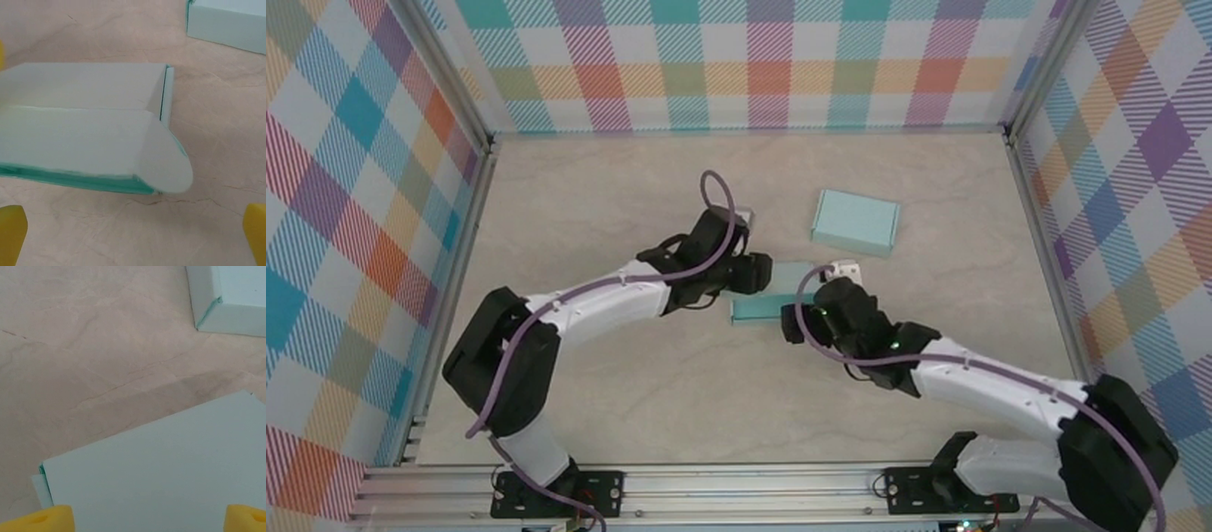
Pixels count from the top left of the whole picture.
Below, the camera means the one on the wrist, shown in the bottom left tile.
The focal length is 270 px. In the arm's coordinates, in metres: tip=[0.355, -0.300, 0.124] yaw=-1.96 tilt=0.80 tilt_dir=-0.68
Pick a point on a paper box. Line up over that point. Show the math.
Paper box: at (206, 485)
Spot straight below the gripper: (125, 514)
Offset right in the image ~ 0.044 m
Offset up in the image ~ 0.015 m
Image right, in the arm's axes = (cos(yaw), sin(yaw)) = (cos(-1.96), sin(-1.96)) = (-0.379, -0.925)
Image up, in the arm's axes = (-sin(yaw), cos(yaw)) = (0.925, -0.379)
Move = offset right * image right + offset up * image up = 0.044 * (-0.379, -0.925) + 0.015 * (0.925, -0.379) = (-0.003, -0.046) m
Goal = tip + move = (0.355, -0.300) + (-0.003, -0.046) = (0.352, -0.346) m
Length of the move = sqrt((-0.003)**2 + (-0.046)**2) = 0.046 m
Already lined up (within 0.02 m)? 0.046 >= 0.02, so no
